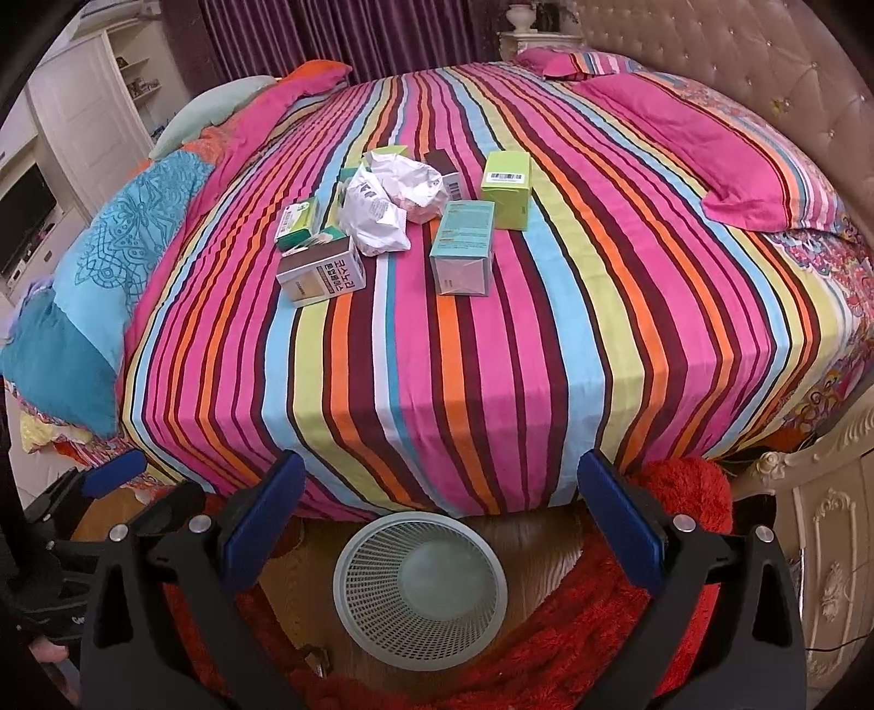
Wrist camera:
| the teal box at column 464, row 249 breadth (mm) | 49 |
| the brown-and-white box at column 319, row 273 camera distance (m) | 0.295 |
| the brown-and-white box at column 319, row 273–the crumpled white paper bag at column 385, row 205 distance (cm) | 9.4 |
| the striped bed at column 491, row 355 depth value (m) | 0.265 |
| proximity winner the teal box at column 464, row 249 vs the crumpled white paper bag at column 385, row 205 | teal box |
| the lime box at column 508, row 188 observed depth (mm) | 293 |
